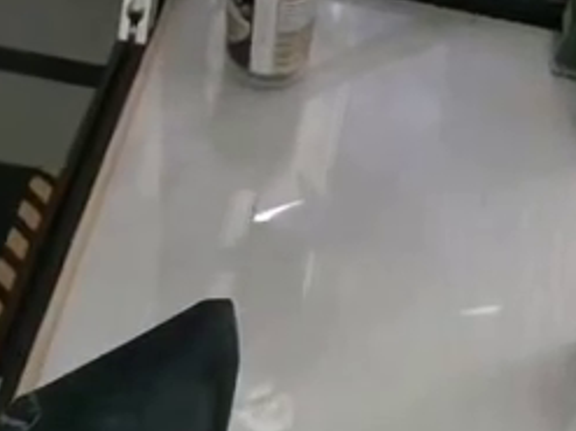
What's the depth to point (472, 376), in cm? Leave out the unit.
41.8
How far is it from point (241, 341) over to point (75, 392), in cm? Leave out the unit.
34.6
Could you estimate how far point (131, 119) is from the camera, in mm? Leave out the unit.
510
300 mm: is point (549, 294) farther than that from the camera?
Yep
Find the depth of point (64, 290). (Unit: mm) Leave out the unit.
433
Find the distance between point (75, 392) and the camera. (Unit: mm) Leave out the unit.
80
